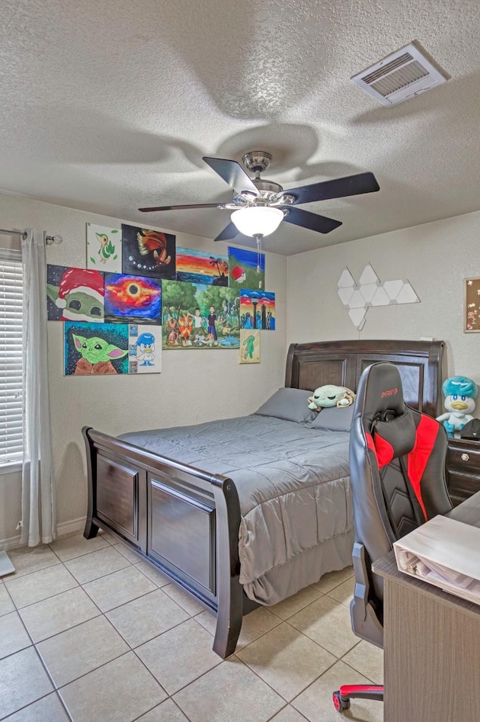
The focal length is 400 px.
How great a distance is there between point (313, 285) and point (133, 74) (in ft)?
10.3

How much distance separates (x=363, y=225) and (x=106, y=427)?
286cm

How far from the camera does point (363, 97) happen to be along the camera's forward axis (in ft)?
5.84

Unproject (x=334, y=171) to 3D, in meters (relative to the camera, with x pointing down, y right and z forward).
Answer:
(-1.20, 0.60, 2.53)

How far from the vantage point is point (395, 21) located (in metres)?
1.37

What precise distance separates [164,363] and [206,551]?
198 centimetres

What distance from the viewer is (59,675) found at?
5.84 feet

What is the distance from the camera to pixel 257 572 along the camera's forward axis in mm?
1910

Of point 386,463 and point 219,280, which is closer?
point 386,463

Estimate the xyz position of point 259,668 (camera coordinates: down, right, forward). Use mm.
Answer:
(1383, 88, 1808)

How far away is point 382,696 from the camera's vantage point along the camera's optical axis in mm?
1506

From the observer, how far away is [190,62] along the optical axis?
5.15ft

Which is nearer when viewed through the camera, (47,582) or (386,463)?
(386,463)

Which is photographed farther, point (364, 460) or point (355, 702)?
point (355, 702)

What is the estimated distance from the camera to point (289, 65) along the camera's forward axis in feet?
5.18

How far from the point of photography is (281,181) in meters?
2.65

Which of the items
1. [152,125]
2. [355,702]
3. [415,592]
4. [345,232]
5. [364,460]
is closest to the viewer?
[415,592]

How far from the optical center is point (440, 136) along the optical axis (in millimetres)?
2099

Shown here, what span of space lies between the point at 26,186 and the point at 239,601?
2.86 m

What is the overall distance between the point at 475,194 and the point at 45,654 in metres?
3.81

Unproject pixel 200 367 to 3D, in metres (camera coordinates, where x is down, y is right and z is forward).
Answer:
(0.06, -0.40, 3.96)

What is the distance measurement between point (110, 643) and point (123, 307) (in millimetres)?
2369

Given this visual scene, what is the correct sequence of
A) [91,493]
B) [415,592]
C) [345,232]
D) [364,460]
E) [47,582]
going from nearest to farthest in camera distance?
[415,592] → [364,460] → [47,582] → [91,493] → [345,232]
